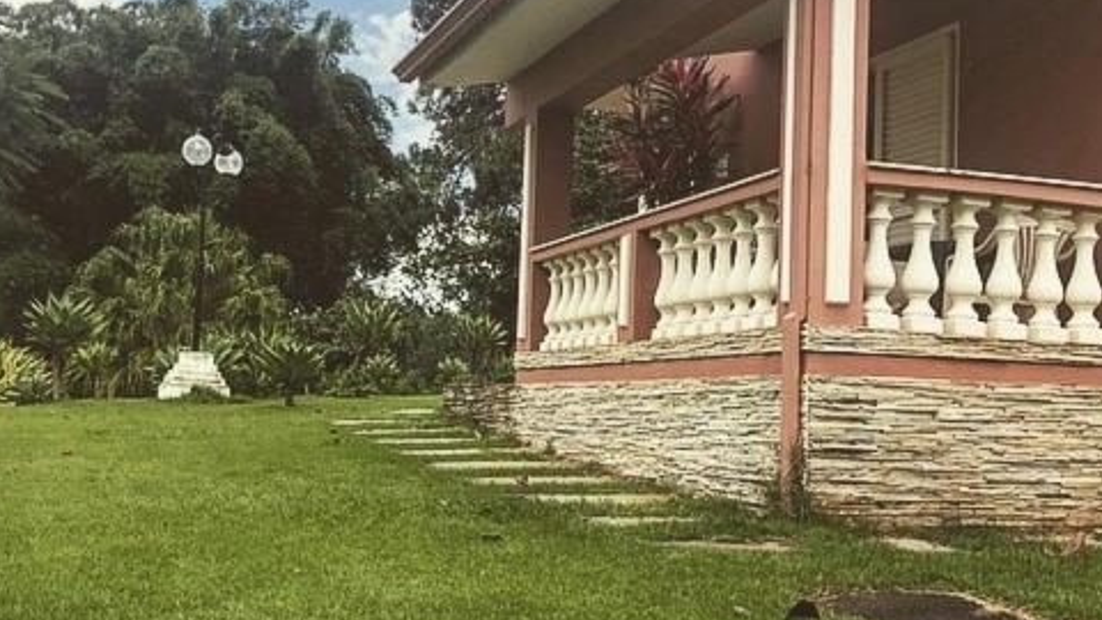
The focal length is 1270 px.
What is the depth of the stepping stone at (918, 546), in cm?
523.4
